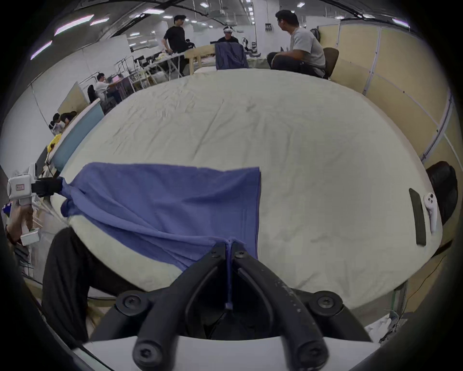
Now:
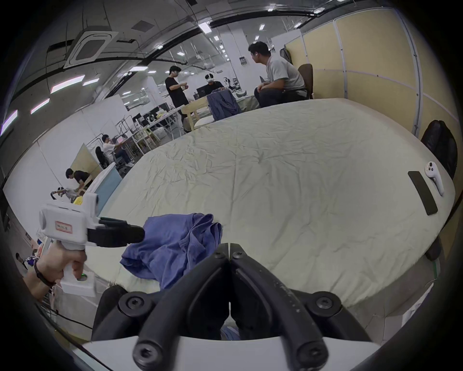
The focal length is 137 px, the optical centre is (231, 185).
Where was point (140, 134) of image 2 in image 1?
[138, 75]
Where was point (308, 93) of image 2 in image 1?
[326, 75]
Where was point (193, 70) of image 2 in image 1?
[212, 23]
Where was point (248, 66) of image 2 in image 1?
[272, 33]
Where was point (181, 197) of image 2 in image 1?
[149, 134]
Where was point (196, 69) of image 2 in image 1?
[216, 23]
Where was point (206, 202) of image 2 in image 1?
[172, 141]
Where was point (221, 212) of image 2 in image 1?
[185, 153]
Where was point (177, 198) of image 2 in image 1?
[145, 134]
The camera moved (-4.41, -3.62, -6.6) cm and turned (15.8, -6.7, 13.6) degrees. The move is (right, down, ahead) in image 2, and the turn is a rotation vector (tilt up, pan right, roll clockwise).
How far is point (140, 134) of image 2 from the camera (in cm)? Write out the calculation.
Match in image 1: (138, 75)
Lens distortion: too large to triangulate
Estimated depth ≈ 348.3 cm
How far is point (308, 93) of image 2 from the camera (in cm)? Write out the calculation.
Match in image 1: (326, 75)
Lens distortion: too large to triangulate
Estimated depth ≈ 106.7 cm
